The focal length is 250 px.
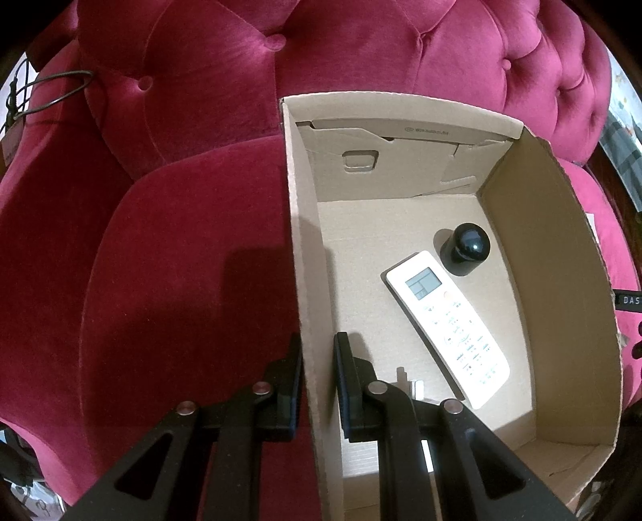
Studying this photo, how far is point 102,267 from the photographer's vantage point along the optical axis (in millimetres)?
224

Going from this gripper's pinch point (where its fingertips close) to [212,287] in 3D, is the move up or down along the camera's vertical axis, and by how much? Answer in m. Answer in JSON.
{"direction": "up", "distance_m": 0.026}

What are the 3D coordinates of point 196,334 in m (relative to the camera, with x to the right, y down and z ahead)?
(-0.099, 0.048, 0.187)

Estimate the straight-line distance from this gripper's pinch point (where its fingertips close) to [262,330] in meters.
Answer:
0.069

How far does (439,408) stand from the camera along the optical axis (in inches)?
2.54

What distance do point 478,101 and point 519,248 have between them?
0.249 metres

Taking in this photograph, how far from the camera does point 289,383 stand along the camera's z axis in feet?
0.262

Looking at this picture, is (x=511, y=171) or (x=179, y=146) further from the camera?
(x=179, y=146)

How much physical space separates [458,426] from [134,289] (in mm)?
278

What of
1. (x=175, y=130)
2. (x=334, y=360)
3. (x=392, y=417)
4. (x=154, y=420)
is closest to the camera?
(x=392, y=417)

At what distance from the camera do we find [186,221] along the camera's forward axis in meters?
0.239

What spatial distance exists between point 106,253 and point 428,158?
374mm

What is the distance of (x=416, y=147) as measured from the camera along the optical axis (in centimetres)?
17.1

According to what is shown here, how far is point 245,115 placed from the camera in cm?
26.5

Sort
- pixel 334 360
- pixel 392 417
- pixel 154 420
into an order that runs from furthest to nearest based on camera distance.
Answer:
pixel 154 420 > pixel 334 360 > pixel 392 417

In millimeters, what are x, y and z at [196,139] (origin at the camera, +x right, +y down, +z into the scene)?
(-166, -194, 281)

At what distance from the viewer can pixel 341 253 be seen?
0.210 metres

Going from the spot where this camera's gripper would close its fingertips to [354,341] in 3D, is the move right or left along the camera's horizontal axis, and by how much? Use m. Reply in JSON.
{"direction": "right", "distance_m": 0.030}

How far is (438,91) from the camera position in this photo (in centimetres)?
23.7

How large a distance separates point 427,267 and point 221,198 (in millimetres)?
218

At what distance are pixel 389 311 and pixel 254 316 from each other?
4.23 inches

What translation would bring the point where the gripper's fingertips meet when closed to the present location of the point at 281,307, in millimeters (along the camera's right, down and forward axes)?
(-26, -11, 63)

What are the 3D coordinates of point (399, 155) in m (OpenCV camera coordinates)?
(0.070, -0.101, 0.179)

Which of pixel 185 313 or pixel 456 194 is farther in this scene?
pixel 456 194

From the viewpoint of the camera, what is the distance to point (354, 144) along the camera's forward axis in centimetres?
16.9

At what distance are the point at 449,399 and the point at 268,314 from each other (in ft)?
0.493

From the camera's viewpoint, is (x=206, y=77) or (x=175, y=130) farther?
(x=175, y=130)
